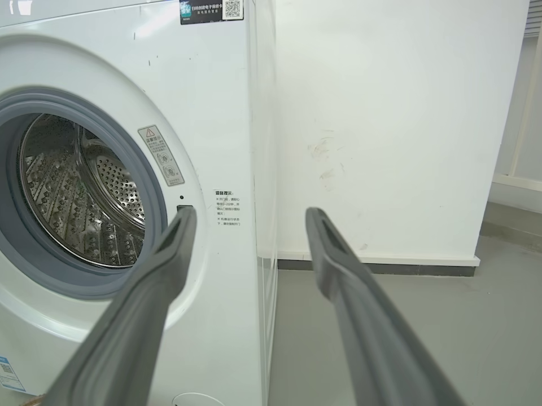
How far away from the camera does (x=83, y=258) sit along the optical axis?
53.3 cm

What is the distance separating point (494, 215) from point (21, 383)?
176.9cm

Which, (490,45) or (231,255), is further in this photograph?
(490,45)

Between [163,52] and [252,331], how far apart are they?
1.278 ft

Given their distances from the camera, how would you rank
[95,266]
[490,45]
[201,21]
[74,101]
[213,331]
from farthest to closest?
[490,45] → [95,266] → [213,331] → [74,101] → [201,21]

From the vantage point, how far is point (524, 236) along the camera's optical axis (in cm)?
116.6

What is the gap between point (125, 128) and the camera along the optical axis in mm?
341

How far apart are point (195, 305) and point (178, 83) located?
306 mm

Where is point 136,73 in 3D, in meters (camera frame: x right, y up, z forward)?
(-0.152, 0.147, 0.298)

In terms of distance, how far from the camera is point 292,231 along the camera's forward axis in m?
1.048

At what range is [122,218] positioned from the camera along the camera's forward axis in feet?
2.462

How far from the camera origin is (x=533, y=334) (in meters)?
0.771

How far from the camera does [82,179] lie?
73.3cm

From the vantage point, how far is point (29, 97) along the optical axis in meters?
0.333

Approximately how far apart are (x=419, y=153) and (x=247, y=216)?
0.765 metres

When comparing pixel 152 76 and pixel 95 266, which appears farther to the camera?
pixel 95 266

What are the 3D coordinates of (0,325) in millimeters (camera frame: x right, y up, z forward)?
(-517, -236, 469)

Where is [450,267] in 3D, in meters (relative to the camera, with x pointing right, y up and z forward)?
(0.622, -0.226, 1.010)

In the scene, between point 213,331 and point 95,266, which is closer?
point 213,331

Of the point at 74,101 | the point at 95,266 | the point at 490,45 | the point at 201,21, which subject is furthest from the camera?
the point at 490,45

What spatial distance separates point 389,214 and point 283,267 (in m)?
0.428

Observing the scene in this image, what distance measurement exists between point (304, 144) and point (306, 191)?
16.5 centimetres

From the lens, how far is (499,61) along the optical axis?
799 mm
